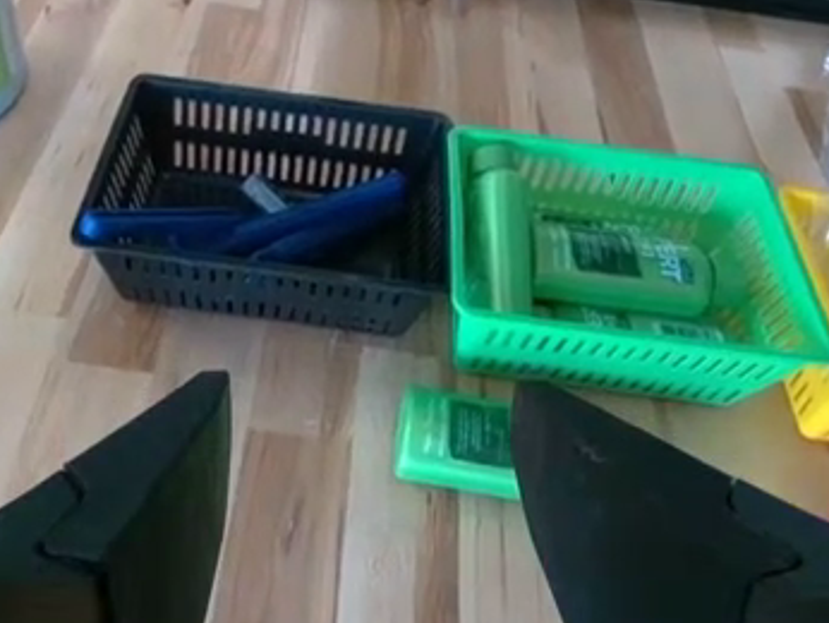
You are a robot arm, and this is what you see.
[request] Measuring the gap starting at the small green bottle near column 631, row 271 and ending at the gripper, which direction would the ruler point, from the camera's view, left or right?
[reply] left
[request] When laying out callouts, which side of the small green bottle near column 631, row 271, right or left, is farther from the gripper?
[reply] right
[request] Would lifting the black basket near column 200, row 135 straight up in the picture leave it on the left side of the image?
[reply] yes
